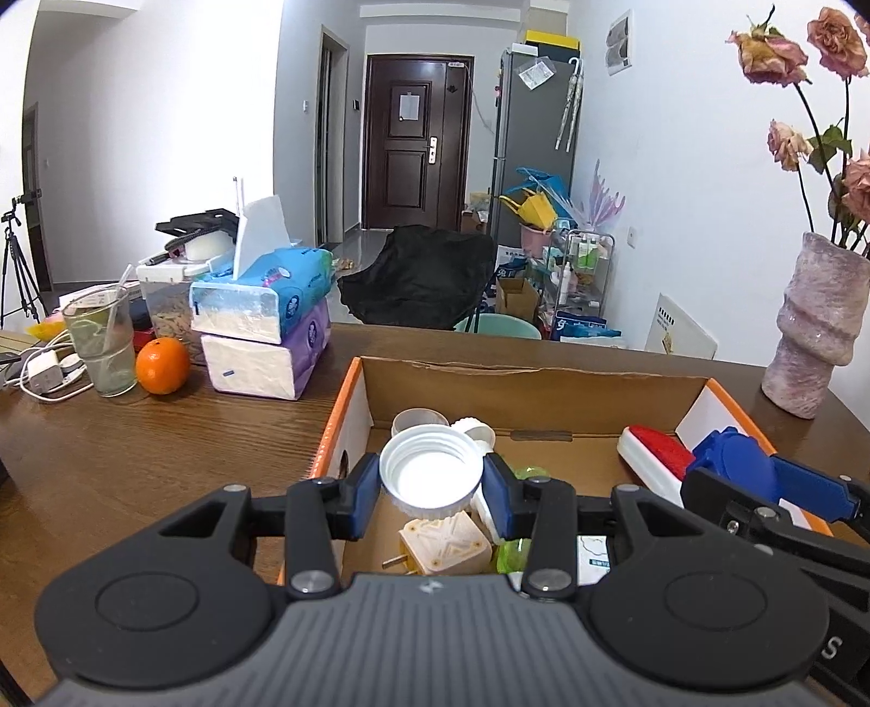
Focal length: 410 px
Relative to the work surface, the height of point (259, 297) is 109 millimetres.
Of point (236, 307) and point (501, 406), point (236, 307) is higher.
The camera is 231 millimetres above the work surface.
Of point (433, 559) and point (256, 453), point (433, 559) is higher.
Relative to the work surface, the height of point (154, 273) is 117 millimetres.
